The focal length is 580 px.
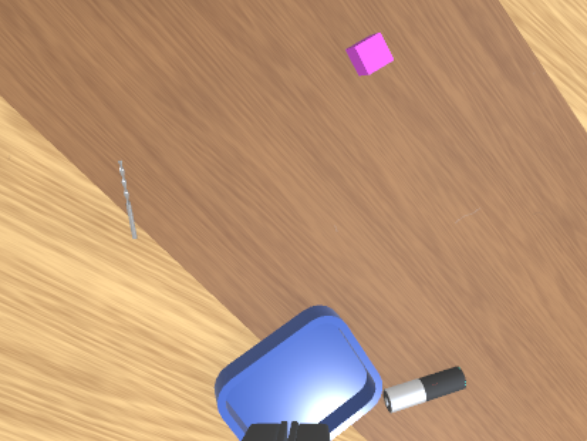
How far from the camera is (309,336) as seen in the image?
43.4 cm

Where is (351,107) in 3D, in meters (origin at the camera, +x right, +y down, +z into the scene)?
(0.042, -0.082, 0.410)

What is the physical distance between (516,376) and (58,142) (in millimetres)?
401

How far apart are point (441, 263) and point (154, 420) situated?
0.239m

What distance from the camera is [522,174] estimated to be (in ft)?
1.483

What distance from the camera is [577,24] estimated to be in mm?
438

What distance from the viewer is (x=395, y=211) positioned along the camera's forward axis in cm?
43.3

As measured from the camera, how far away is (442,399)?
1.561 ft

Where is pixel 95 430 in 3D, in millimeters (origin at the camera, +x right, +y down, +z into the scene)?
(-132, 141, 415)

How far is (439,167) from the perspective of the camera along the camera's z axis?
0.434 meters

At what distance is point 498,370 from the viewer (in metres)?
0.483

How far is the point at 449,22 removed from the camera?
0.413 meters
